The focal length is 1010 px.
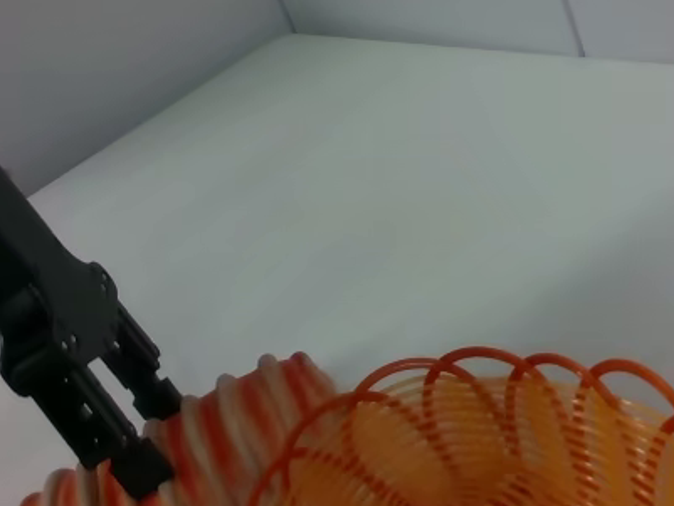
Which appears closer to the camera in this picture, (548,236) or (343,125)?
(548,236)

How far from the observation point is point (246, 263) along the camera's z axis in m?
0.611

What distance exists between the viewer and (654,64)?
59.1cm

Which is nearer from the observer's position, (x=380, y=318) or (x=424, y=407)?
(x=424, y=407)

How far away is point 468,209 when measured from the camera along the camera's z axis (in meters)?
0.549

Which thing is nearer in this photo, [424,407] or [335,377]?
[424,407]

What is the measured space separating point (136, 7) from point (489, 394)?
676mm

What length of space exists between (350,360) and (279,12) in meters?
0.597

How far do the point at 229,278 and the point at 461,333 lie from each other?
18.9 cm

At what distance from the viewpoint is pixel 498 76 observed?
0.676 metres

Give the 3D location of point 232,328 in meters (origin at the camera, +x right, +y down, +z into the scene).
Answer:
(-0.056, 0.041, 0.553)

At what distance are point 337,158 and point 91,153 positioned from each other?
0.357 metres

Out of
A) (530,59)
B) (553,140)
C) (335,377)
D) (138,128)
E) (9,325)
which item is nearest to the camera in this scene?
(9,325)

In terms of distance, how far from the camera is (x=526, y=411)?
1.160ft

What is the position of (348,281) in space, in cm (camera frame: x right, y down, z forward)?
(0.6, 1.5, 54.0)

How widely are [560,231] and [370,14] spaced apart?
1.323ft

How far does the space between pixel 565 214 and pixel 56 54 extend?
22.46 inches

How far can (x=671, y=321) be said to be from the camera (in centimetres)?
40.6

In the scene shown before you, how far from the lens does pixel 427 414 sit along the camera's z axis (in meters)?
0.370

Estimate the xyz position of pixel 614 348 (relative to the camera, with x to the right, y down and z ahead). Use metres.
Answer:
(0.111, 0.038, 0.408)

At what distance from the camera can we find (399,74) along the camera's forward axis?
760 mm

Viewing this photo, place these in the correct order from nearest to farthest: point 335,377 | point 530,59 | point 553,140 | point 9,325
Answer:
point 9,325 → point 335,377 → point 553,140 → point 530,59

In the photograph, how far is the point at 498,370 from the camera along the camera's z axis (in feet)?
1.397
